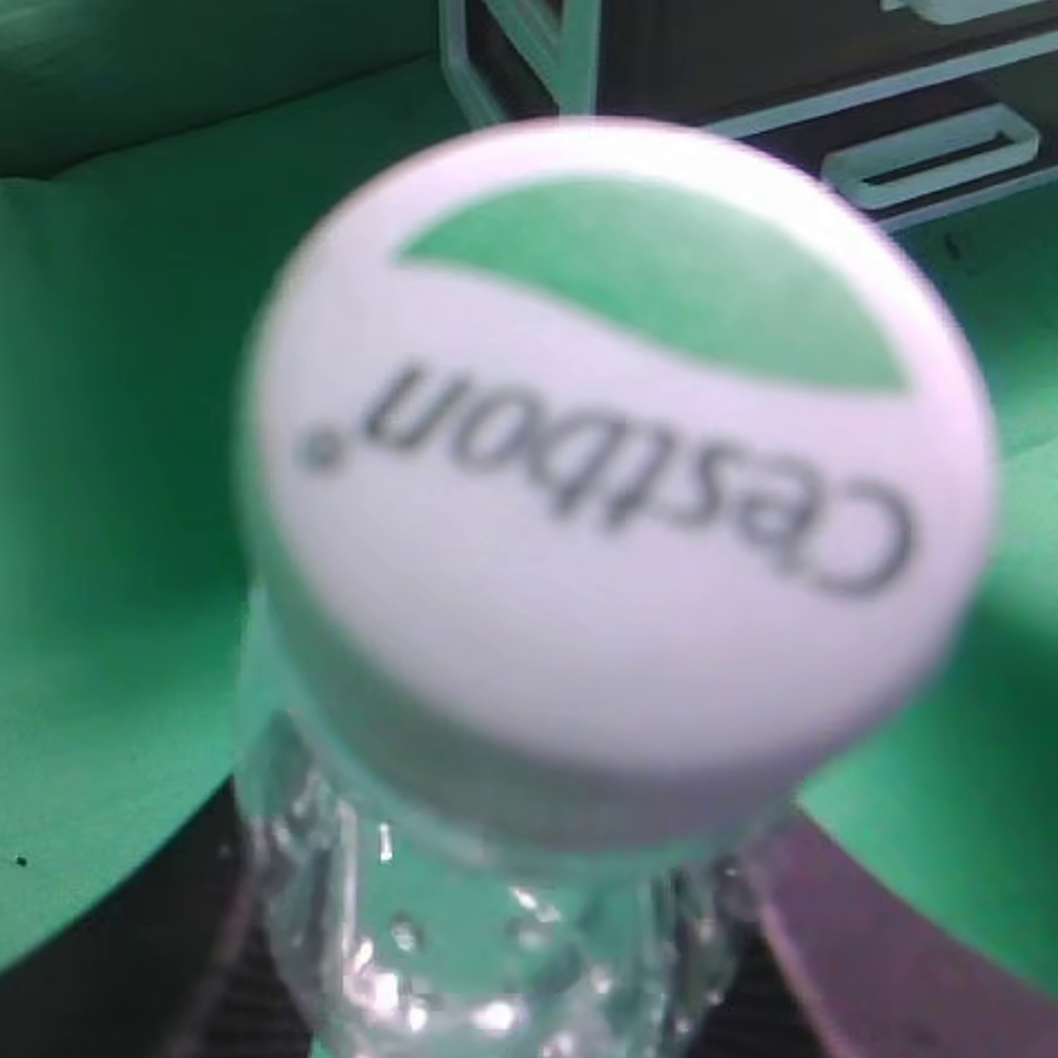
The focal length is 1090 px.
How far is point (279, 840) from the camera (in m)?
0.088
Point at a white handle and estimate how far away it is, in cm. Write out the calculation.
Position in the image: (863, 172)
Edges: (921, 125), (941, 191)
Apparent size = sqrt((941 - 921)^2 + (191 - 125)^2) = 69 px
True size ≈ 3.6 cm
Depth = focal length * true size / apparent size = 1090 * 3.6 / 69 = 56.9 cm
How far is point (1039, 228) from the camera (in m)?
0.593
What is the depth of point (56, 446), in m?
0.518
